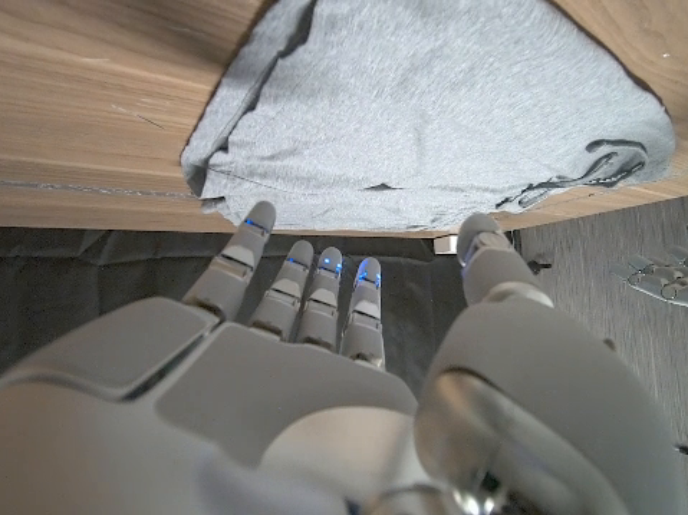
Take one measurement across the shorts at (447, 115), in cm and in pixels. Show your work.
Actual size ≈ 38.2 cm
Edge pixels: (201, 115), (667, 115)
Size in pixels = 667 - 201 = 466 px
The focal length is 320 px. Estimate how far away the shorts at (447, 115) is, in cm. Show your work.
Depth = focal length * actual size / size in pixels = 320 * 38.2 / 466 = 26.2 cm
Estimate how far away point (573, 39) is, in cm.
17.8
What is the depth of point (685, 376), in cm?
150.2
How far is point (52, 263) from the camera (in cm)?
56.3
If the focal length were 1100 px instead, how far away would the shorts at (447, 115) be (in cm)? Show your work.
Depth = focal length * actual size / size in pixels = 1100 * 38.2 / 466 = 90.2 cm
